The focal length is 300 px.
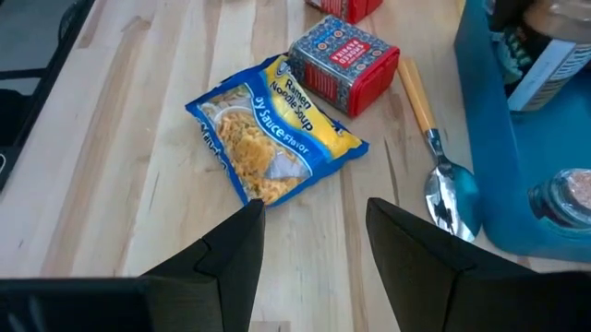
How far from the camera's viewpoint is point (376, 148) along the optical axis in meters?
0.272

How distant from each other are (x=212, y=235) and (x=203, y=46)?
1.095 feet

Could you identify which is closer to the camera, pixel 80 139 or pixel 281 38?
pixel 80 139

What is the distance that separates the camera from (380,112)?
0.291 m

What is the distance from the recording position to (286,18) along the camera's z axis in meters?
0.368

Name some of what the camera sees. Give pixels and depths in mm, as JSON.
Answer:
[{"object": "red tin", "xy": [343, 57], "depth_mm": 269}, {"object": "orange-handled spoon", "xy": [443, 189], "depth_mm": 242}, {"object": "blue ramen packet", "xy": [272, 138], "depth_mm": 246}]

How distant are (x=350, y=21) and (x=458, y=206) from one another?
232 millimetres

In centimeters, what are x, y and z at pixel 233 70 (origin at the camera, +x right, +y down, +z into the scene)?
(-6.8, -10.4, 33.3)

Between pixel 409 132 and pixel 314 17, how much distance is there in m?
0.192

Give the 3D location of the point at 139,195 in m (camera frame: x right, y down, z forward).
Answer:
(-0.139, 0.027, 0.270)

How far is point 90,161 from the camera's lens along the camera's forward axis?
29.1 cm

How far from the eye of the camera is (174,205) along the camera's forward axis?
0.262 meters

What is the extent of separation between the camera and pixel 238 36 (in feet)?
1.183

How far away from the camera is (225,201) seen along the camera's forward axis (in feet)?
0.853

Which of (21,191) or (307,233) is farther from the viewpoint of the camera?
(21,191)

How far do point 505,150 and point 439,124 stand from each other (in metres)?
0.084

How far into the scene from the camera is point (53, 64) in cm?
36.2

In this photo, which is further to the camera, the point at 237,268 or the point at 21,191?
the point at 21,191
